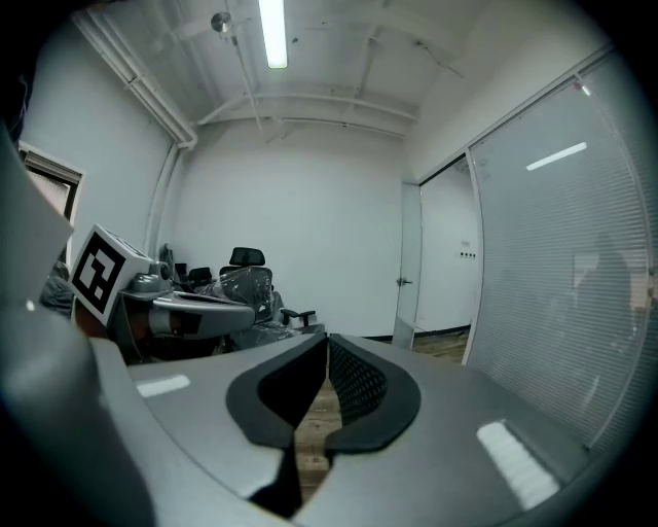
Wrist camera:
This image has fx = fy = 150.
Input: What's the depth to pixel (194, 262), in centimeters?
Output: around 179 cm
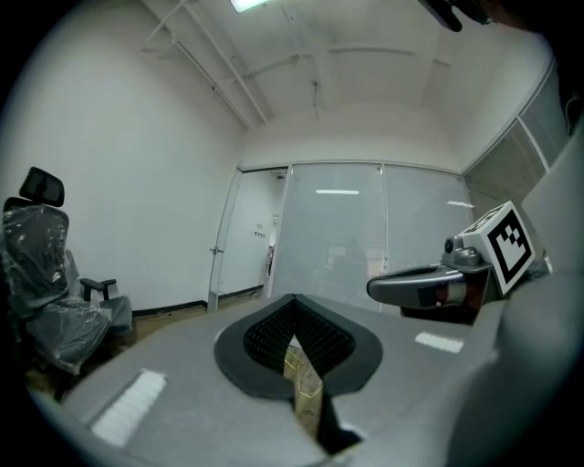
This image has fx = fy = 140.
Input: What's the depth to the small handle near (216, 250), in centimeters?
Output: around 115 cm
